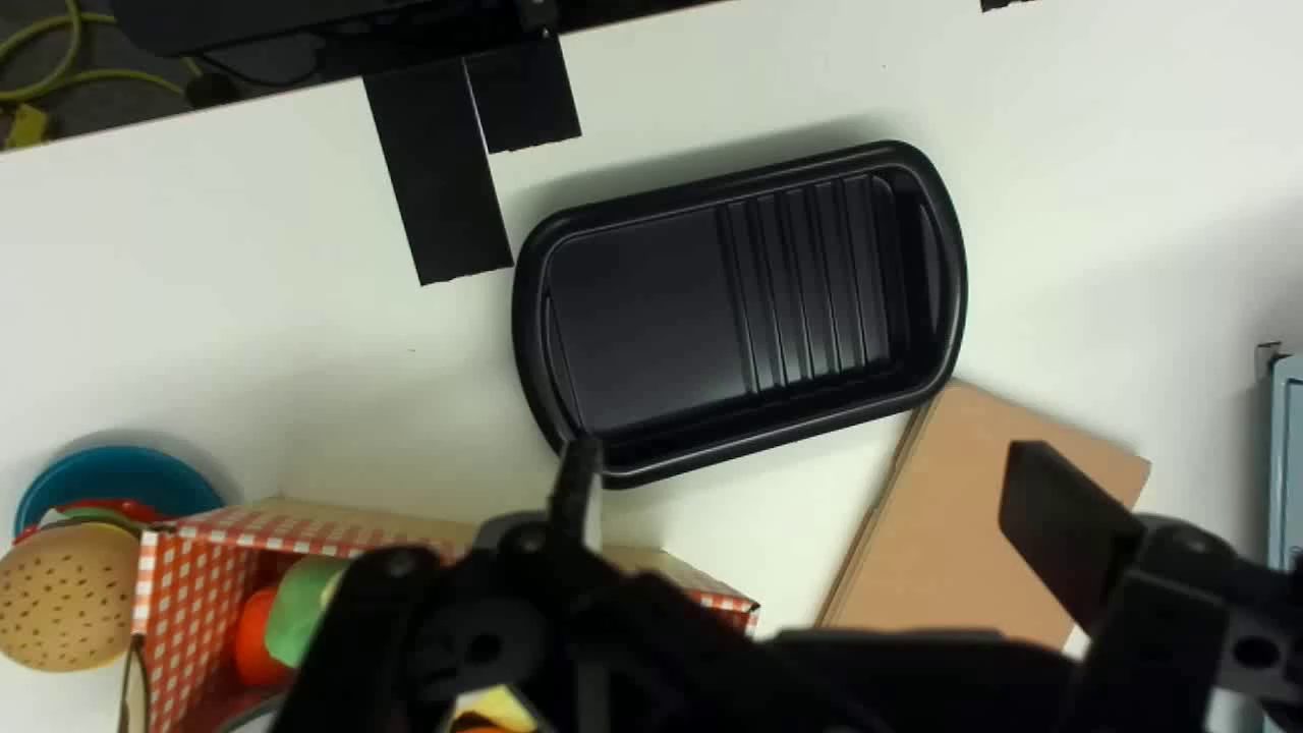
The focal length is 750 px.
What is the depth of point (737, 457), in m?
0.425
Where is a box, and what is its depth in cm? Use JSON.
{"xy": [191, 607], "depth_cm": 33.1}
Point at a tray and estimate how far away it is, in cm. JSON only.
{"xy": [739, 303], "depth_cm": 42.7}
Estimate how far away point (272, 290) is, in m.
0.381
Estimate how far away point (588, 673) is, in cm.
9.6
